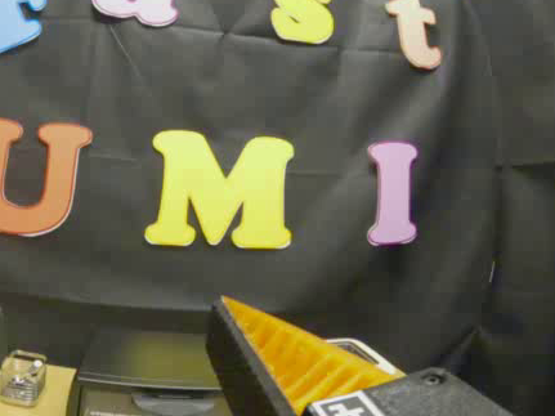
- nearest pick (the dark toaster oven located at (156,407), the spot at (134,101)): dark toaster oven located at (156,407)
- the spot at (375,137) distance from the dark toaster oven located at (156,407) (cm): 92.3
- estimated depth of the spot at (316,182) (cm): 106.6
